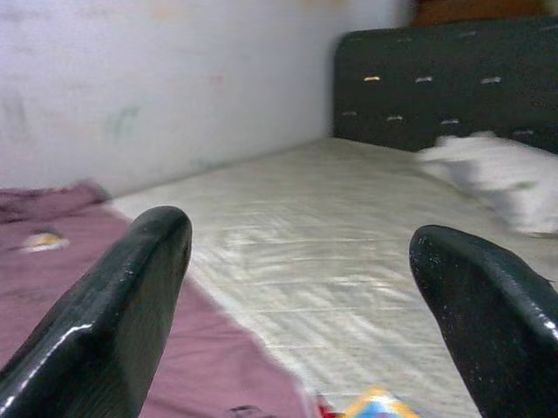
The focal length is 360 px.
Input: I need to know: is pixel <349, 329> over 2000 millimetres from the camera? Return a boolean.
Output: false
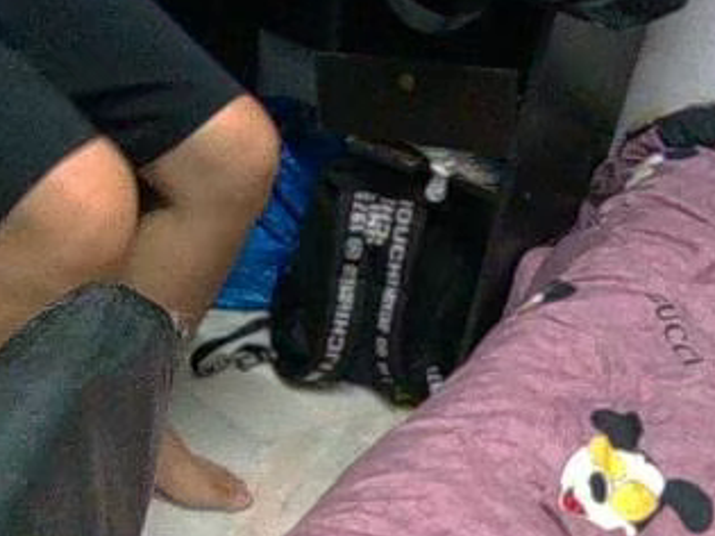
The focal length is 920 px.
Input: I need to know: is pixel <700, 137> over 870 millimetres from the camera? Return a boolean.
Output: true
